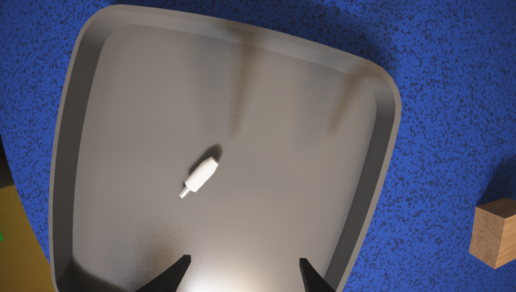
Input: Forward distance along the gripper's pointing direction, fingertips to the plug @ (199,176) (centimeters)? Answer in a sentence.
Output: Depth-wise, along the approach, the plug @ (199,176) lies in front of the fingers by 4.6 cm.
Input: Along the line the hand is pointing, how far ahead of the fingertips does the tray @ (235,109) lie (centimeters)? Answer in a sentence.
Output: In the gripper's forward direction, the gap from the tips to the tray @ (235,109) measures 5.7 cm.
Input: Give me the in-plane correction for aiming the gripper at the plug @ (199,176). (in centimeters) Answer in a sentence.
Output: To point right at the plug @ (199,176), I need to shift 3.4 cm to the left and 3.9 cm up.
Input: Is the block @ (495,232) found on the right side of the jaws from the camera's view?
Output: yes
Input: Quick one: in the hand's frame, is the tray @ (235,109) up or down from the tool line, and how far (centimeters)? Answer in a sentence.
Output: In the wrist view, the vertical jog that puts the tool tip in line with the tray @ (235,109) is 8.5 cm up.
Input: What's the camera's distance to the point at (241,16) (centimeters)? Answer in a sentence.
Output: The camera is separated from the point at (241,16) by 18.7 cm.
